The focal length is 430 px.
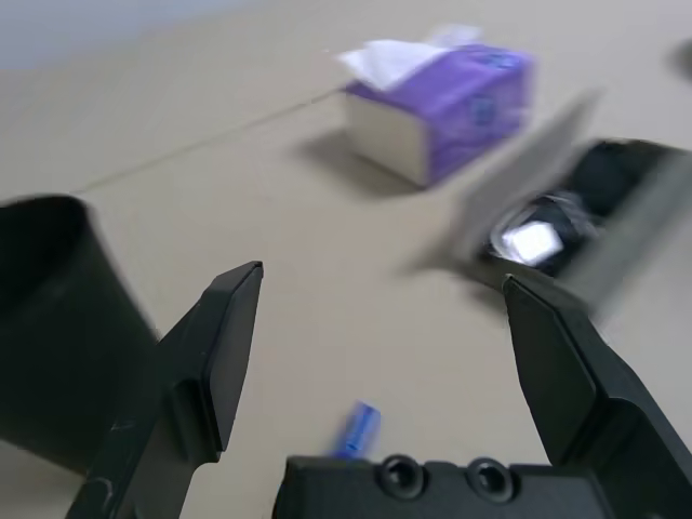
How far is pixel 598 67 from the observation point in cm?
40.4

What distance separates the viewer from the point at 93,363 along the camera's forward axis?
164 millimetres

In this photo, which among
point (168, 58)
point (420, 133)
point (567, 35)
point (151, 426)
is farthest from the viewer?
point (168, 58)

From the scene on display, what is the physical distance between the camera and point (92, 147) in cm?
53.6

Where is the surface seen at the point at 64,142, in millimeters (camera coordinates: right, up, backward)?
(-377, 162, -566)

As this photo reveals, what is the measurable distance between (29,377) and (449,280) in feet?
0.728

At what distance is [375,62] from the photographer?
336 mm

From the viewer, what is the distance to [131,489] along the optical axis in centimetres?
6.0

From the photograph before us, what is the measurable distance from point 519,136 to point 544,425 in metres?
0.314

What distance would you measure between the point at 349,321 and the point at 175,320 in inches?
5.14

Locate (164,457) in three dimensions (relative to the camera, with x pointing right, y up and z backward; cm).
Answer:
(-3.1, -3.3, -7.2)

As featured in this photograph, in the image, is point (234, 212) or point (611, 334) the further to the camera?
point (234, 212)

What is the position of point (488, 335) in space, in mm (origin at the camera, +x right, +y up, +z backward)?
(82, -42, -245)

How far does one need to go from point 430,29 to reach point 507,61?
277 millimetres

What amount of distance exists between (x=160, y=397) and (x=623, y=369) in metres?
0.086

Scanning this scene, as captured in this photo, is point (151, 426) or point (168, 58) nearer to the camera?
point (151, 426)

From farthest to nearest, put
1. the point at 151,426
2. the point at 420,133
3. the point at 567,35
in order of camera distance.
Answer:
the point at 567,35, the point at 420,133, the point at 151,426

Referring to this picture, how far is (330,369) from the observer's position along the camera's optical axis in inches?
9.99

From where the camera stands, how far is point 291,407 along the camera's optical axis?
242 mm

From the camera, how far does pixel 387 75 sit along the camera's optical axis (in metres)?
0.328

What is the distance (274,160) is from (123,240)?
0.159 meters

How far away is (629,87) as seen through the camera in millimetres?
373

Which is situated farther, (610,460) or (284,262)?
(284,262)
